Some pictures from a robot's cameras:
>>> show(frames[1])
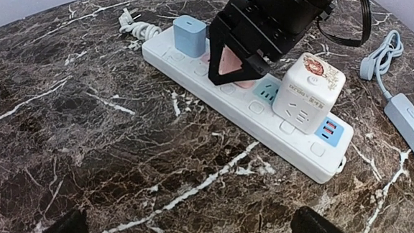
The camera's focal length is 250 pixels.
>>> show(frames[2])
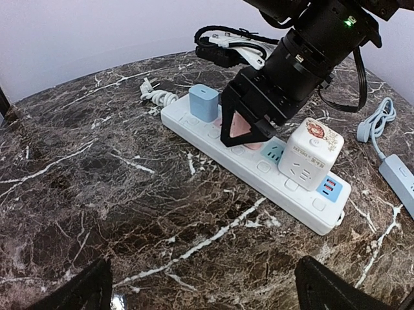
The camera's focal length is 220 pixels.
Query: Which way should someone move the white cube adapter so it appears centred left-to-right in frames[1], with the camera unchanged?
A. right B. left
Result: B
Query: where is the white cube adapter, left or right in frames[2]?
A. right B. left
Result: A
